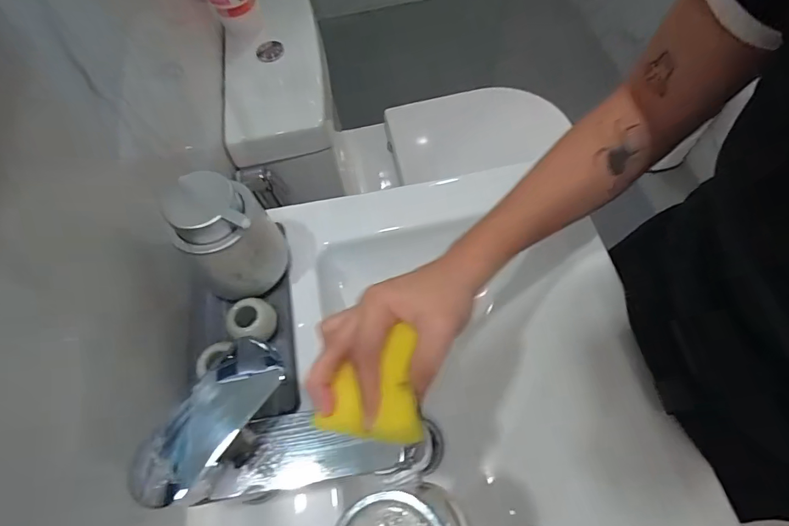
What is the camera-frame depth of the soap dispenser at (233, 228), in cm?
41.0
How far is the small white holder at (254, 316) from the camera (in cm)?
41.4
